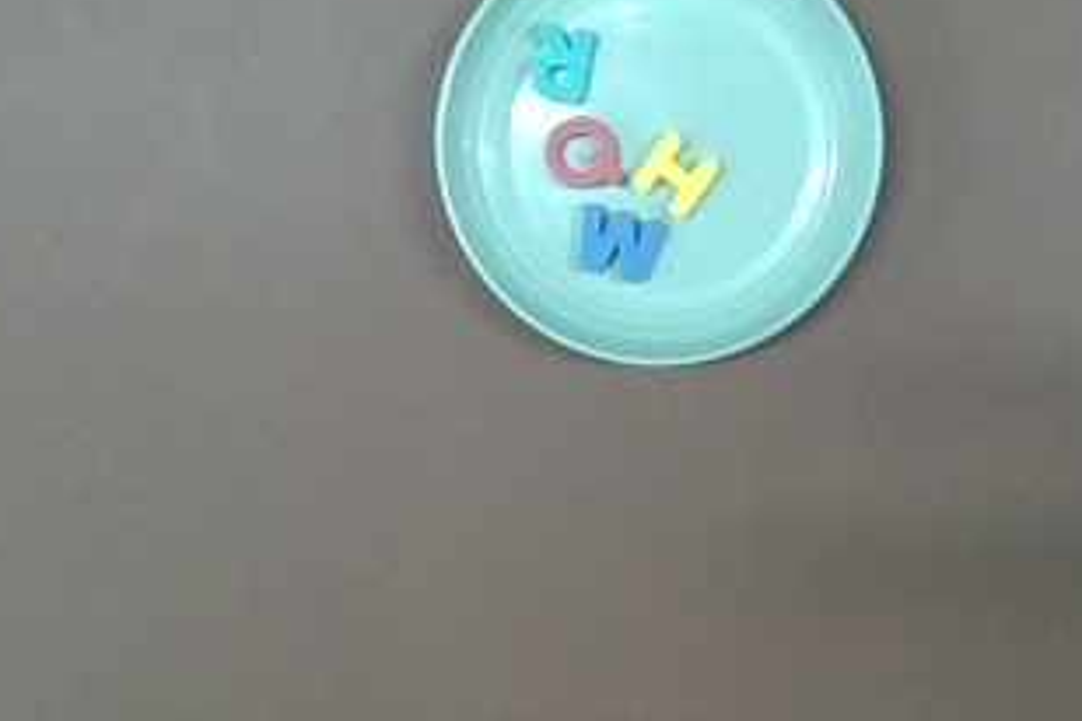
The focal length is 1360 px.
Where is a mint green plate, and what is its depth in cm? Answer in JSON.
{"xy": [712, 36], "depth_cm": 62.0}
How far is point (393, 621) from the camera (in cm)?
65.7
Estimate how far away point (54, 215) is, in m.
0.634
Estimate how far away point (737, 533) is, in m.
0.653
